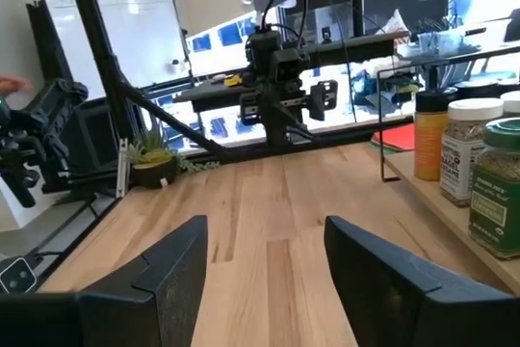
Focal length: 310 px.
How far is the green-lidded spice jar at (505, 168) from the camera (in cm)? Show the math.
Physical size ≈ 11.4 cm
Opposite edges: (505, 119), (505, 257)
Apparent size = 257 − 119 = 138 px
Distance = focal length × physical size / apparent size = 310 × 11.4 / 138 = 25.6 cm
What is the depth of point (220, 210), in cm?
54.3
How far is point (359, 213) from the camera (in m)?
0.45
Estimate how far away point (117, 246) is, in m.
0.50
